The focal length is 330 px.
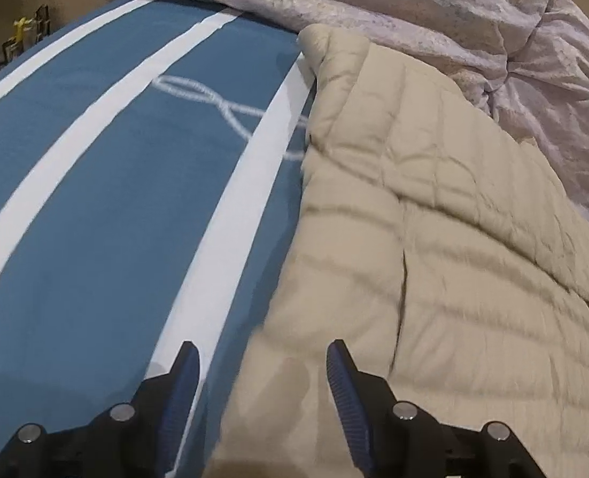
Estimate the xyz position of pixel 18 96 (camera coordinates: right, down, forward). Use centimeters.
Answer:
(-22.1, -12.7, 18.4)

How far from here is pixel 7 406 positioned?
0.305 feet

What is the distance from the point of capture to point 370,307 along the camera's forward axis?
15.8 cm

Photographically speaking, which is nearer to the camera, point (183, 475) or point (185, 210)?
point (183, 475)

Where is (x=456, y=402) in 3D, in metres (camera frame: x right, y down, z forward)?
(0.093, 0.087, 0.153)

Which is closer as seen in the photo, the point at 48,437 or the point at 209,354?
the point at 48,437

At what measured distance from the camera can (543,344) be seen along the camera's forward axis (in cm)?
19.9

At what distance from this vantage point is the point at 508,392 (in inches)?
6.54

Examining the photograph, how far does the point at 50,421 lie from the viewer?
0.326ft

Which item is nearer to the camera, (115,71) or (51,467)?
(51,467)

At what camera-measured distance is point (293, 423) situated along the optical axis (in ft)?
0.388

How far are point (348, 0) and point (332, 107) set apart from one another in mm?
257

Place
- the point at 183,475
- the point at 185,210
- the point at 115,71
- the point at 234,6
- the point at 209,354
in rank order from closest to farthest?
the point at 183,475 → the point at 209,354 → the point at 185,210 → the point at 115,71 → the point at 234,6

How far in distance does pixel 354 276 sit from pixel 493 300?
0.118 meters

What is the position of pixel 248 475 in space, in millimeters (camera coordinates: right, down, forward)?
(-16, 90, 103)

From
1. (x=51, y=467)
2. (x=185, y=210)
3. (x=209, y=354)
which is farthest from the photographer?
(x=185, y=210)

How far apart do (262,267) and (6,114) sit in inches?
9.27

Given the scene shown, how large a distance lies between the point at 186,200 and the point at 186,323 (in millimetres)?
73

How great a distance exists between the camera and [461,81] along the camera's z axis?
1.249 ft

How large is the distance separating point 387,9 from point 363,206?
337 mm

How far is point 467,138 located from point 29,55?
42.8 centimetres

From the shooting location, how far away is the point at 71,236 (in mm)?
148

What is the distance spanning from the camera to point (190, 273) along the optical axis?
0.161 m
